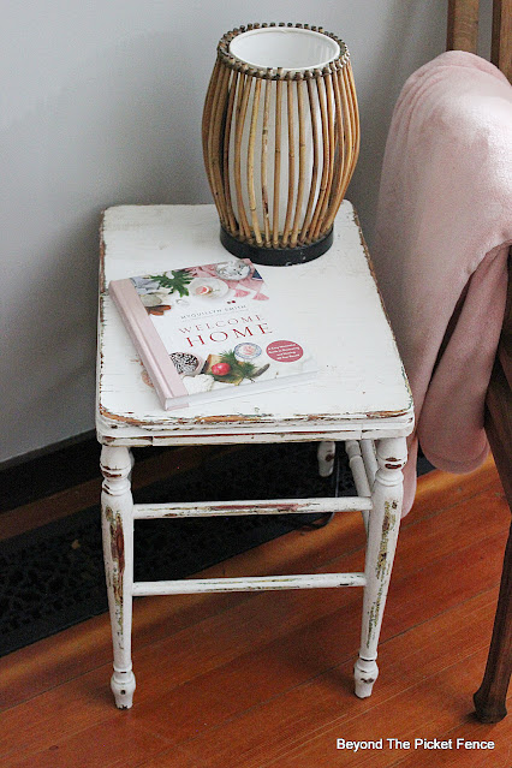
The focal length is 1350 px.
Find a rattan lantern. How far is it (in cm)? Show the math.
Position in the image: (280, 140)
Edge pixels: (275, 262), (283, 24)
Apparent size = sqrt((283 - 275)^2 + (262 - 24)^2) = 238 px
True size: about 33.8 cm
Depth = focal length * true size / apparent size = 1350 * 33.8 / 238 = 191.7 cm
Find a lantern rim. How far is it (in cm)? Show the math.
Position in the image: (281, 71)
Edge pixels: (218, 49), (349, 57)
Apparent size = sqrt((349 - 218)^2 + (57 - 49)^2) = 131 px
True size: about 18.2 cm
Depth = focal length * true size / apparent size = 1350 * 18.2 / 131 = 187.6 cm
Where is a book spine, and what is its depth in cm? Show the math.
Position in the image: (148, 345)
Edge pixels: (117, 280), (179, 406)
Apparent size = sqrt((179 - 117)^2 + (406 - 280)^2) = 140 px
True size: about 19.1 cm
Depth = focal length * true size / apparent size = 1350 * 19.1 / 140 = 184.2 cm
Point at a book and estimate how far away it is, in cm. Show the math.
Position in the image: (209, 333)
Edge pixels: (108, 290), (315, 369)
Apparent size = sqrt((315 - 108)^2 + (369 - 290)^2) = 222 px
True size: about 30.4 cm
Depth = focal length * true size / apparent size = 1350 * 30.4 / 222 = 184.9 cm
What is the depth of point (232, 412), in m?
1.755
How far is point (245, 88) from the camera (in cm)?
185.4
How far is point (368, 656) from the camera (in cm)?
203.5
